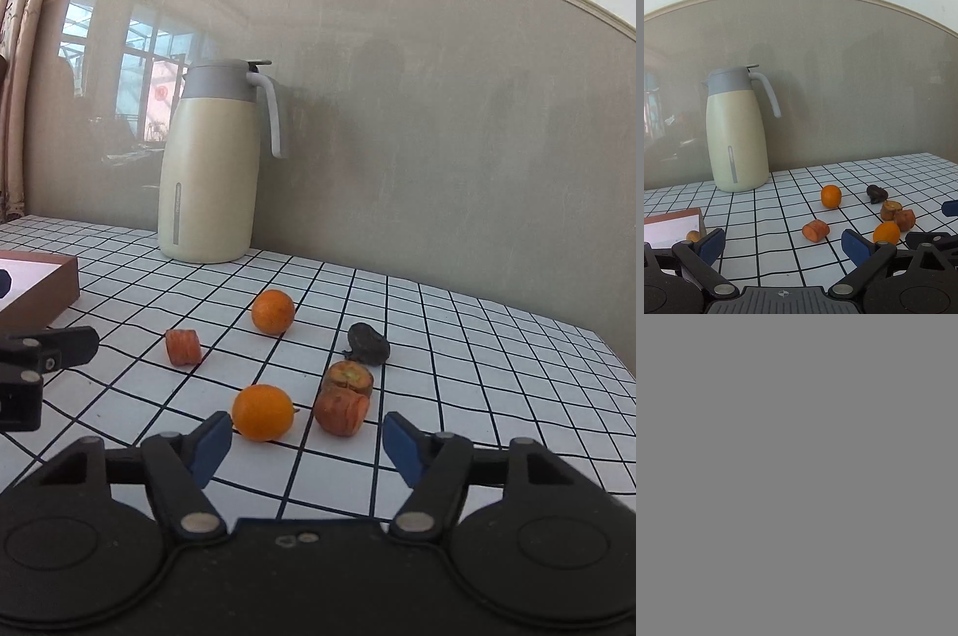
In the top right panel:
range to the small yellow-brown fruit at pixel (692, 235): 24.6 cm
width of the orange chunk at pixel (816, 230): 3.3 cm
farther from camera (the orange chunk at pixel (816, 230) vs the cream thermos jug at pixel (737, 131)): the cream thermos jug
